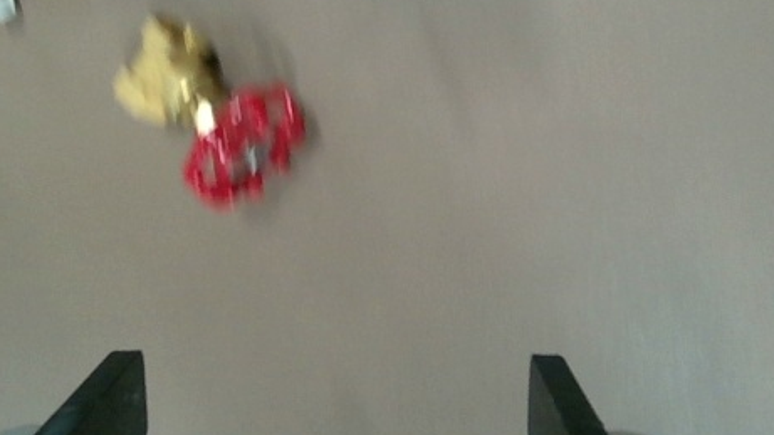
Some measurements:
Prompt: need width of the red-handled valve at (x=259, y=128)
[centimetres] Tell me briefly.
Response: Looks like 4.8 centimeters.

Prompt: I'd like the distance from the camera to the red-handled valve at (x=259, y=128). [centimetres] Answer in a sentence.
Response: It's 22.9 centimeters away.

